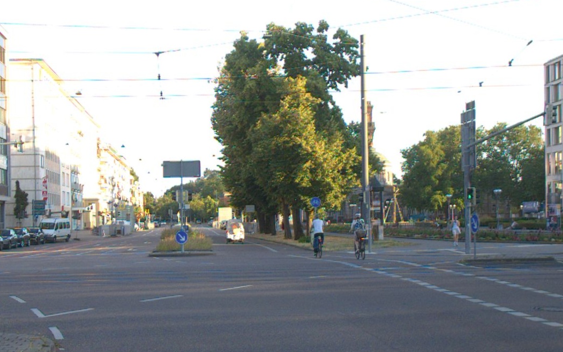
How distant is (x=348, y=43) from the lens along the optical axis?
221 ft

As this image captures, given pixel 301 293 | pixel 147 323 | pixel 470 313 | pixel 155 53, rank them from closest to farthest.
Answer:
pixel 147 323
pixel 470 313
pixel 301 293
pixel 155 53

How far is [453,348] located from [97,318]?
6011 millimetres

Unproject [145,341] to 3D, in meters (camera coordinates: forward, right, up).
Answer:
(11.63, -1.85, -2.15)

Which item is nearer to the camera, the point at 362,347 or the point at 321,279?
the point at 362,347

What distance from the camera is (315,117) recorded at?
225 feet

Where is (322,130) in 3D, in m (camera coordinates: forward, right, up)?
(70.05, 3.27, 3.41)

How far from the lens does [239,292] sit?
18.9 m

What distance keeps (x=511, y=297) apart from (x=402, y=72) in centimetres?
814

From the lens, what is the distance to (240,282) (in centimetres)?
2174

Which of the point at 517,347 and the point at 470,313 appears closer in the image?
the point at 517,347

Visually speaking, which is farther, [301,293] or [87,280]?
[87,280]

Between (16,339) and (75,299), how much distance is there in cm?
675

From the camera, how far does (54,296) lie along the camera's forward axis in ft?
59.0

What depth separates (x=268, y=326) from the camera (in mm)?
13378

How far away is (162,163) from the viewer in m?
45.9

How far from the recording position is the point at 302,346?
11.4 meters

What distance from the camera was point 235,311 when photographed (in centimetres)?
1547

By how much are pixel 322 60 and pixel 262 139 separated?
7.64m

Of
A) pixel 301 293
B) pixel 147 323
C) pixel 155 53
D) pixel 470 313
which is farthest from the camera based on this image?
pixel 155 53

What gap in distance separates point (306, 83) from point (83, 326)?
171ft

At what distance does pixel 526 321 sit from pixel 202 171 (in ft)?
109

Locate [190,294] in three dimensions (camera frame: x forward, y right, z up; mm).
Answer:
(18564, -1955, -2436)
